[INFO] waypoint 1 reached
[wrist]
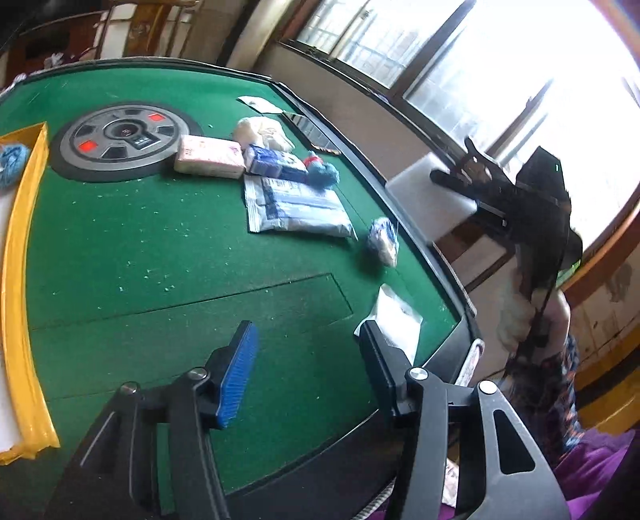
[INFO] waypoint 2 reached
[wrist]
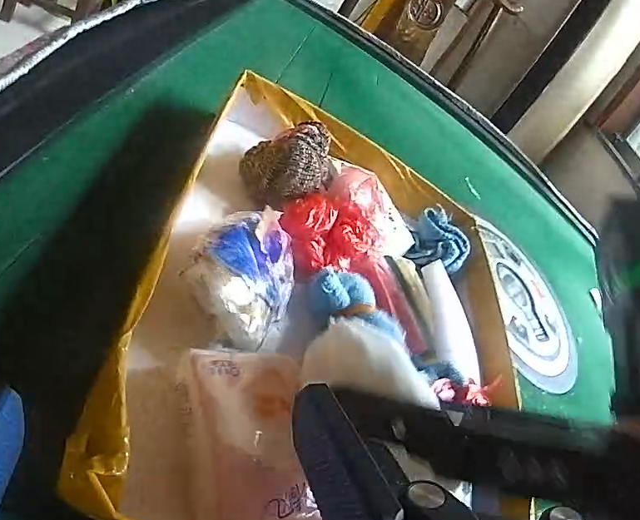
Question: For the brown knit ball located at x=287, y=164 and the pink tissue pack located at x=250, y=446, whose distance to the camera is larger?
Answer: the brown knit ball

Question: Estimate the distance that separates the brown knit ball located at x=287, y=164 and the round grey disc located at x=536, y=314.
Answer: 34.0 centimeters

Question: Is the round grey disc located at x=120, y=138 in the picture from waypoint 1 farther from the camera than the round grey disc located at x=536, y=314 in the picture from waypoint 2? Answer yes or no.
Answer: no

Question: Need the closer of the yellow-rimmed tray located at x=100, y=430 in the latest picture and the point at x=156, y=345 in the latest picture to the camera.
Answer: the yellow-rimmed tray located at x=100, y=430 in the latest picture

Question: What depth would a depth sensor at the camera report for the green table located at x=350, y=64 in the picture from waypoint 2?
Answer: 64.7 centimeters

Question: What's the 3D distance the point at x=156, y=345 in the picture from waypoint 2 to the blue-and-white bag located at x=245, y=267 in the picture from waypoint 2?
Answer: 5.1 centimeters

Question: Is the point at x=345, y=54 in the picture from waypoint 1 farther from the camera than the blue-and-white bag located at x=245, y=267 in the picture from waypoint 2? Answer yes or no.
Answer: yes

